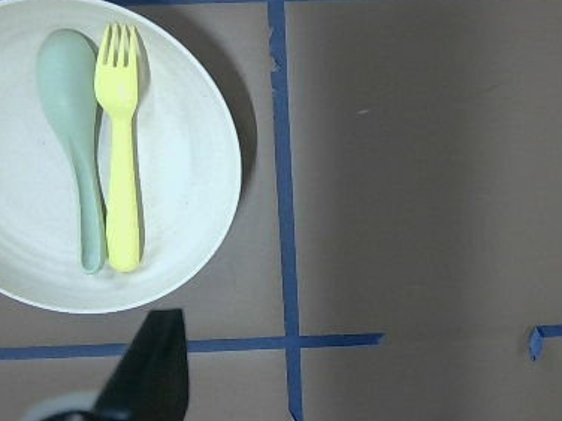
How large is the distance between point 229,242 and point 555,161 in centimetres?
21.3

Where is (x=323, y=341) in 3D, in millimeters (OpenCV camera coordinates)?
(29, 89, 483)

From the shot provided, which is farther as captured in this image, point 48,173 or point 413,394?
point 413,394

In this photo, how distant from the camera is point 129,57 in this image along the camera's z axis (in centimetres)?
39.9

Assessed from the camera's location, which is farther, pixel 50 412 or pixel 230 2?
pixel 50 412

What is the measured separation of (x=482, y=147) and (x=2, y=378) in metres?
0.360

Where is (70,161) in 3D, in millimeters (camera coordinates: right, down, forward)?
(-126, -30, 435)

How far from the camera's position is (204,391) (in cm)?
50.5

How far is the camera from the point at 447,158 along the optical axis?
425mm

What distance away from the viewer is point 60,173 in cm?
44.5

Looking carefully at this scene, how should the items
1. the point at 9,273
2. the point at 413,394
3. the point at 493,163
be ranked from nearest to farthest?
the point at 493,163, the point at 9,273, the point at 413,394

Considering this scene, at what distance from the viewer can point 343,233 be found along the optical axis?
1.478 ft

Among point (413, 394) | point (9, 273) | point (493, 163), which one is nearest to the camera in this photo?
point (493, 163)

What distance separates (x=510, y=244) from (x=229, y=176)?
0.610 ft

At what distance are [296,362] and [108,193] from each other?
6.72 inches

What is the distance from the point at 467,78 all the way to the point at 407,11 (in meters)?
0.054

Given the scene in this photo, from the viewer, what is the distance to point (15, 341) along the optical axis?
496 mm

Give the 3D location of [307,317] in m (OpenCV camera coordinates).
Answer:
(0.018, 0.071, 0.476)

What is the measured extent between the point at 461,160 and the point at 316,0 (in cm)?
13.2

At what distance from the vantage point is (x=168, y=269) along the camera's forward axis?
1.476 feet

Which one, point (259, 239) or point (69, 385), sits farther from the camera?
point (69, 385)

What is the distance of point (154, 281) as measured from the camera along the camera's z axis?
0.452 metres

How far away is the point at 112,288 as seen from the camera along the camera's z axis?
1.500 feet
